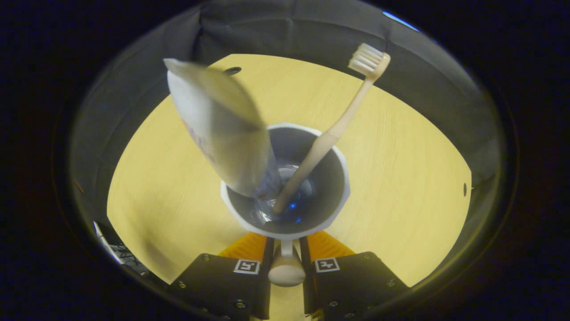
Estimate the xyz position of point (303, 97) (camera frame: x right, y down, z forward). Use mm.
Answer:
(33, -145, 246)

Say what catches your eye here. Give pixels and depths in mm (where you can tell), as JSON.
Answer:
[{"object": "toothpaste", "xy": [218, 133]}, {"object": "toothbrush", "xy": [331, 133], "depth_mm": 74}, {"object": "white cup", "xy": [338, 187], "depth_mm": 87}, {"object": "table", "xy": [401, 170], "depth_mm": 204}]

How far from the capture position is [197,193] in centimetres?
18.1

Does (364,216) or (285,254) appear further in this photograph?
(364,216)

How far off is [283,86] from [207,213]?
0.296 meters

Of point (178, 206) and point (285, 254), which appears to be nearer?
point (285, 254)

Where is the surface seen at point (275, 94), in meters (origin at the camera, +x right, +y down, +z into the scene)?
(-0.019, -0.154, 0.247)

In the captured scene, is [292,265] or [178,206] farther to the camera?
[178,206]

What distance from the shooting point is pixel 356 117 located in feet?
0.772

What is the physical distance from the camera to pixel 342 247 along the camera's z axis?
3.26 inches

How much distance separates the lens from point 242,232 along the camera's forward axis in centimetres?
16.7

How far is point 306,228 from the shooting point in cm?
7.8

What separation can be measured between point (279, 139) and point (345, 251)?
0.352 ft

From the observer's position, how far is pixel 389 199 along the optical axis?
186mm

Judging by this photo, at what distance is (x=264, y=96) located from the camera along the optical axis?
24.4cm

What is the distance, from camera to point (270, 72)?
0.907 ft

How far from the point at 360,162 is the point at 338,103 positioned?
13.8 centimetres

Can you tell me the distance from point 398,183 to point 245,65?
0.481 metres
